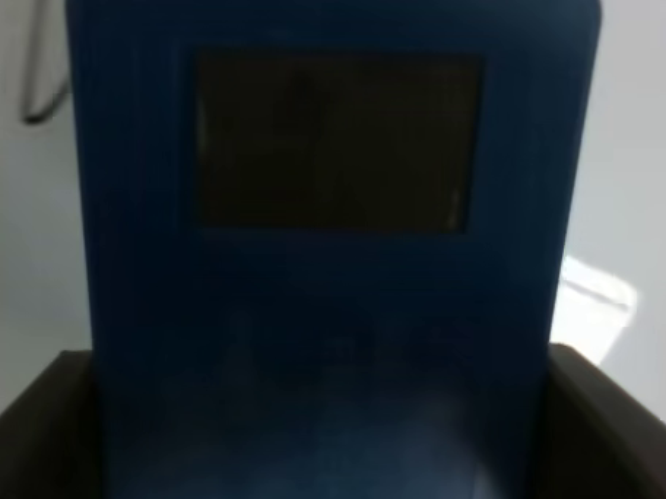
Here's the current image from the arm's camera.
Out of the point at [19, 374] and the point at [301, 22], closest to the camera is the point at [301, 22].
